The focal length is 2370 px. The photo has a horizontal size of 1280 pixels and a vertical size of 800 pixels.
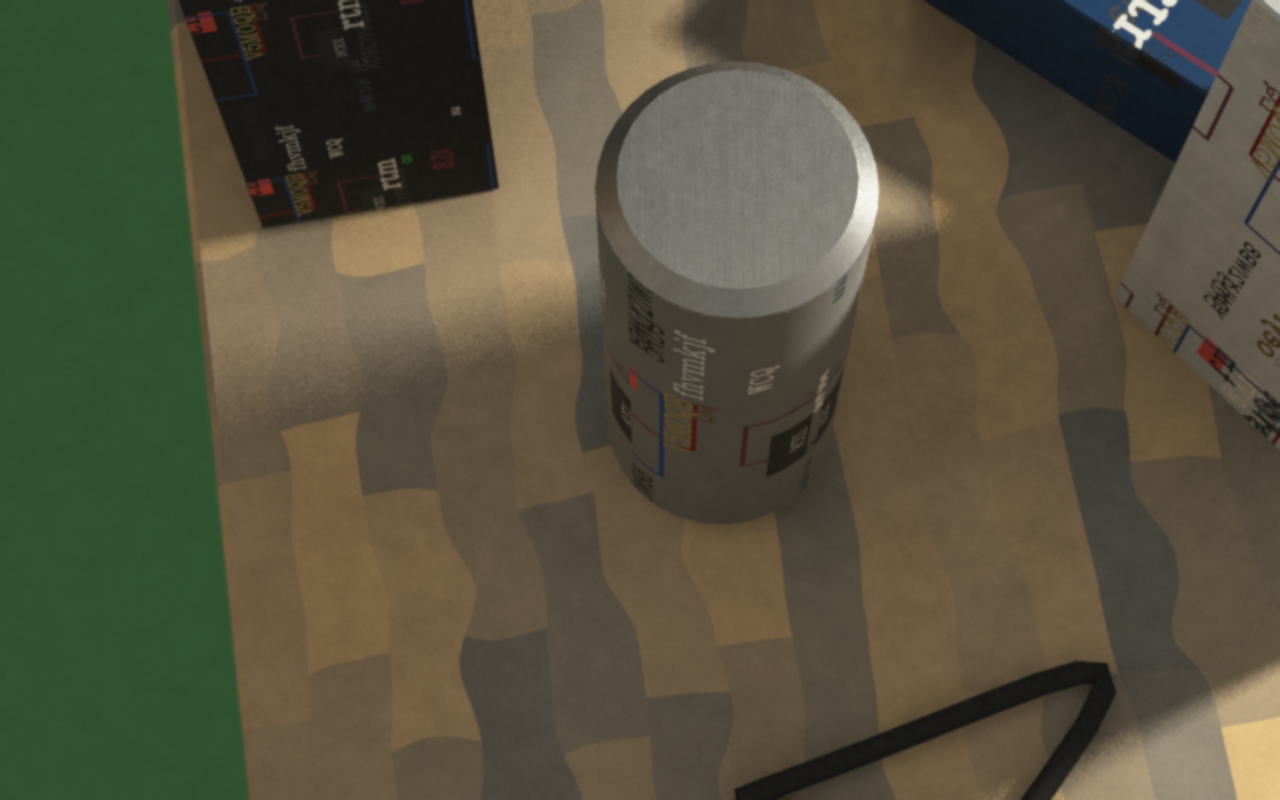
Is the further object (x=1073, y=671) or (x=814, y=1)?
(x=814, y=1)

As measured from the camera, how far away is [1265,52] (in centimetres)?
45.1

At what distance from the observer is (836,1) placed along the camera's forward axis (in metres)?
0.605

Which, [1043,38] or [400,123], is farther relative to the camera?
[1043,38]

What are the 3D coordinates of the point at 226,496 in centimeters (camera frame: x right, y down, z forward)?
(-9.8, 2.3, 55.9)

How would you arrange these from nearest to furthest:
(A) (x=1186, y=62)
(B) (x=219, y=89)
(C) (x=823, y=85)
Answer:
1. (B) (x=219, y=89)
2. (A) (x=1186, y=62)
3. (C) (x=823, y=85)

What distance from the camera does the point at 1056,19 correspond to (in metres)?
0.570

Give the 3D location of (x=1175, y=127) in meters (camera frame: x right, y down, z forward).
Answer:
(0.130, -0.066, 0.574)

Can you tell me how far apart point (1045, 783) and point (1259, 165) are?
0.479 ft

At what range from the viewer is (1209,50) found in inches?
21.96

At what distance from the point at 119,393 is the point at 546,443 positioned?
41.21 inches

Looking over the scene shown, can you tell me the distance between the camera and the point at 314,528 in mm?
556

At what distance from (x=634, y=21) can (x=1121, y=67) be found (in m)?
0.123

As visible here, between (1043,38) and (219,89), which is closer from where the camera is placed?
(219,89)

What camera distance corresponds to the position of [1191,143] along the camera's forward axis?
1.626 feet

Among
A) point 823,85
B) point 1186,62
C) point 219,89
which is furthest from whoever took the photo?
point 823,85

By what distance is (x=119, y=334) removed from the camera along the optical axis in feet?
5.165

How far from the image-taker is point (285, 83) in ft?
1.701

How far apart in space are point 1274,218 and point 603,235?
0.147m

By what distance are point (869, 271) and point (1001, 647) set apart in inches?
3.87

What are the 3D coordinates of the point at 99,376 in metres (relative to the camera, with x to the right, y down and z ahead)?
(-0.357, -0.016, 1.564)

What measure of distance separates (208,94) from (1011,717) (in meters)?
0.251

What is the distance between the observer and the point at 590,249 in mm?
581
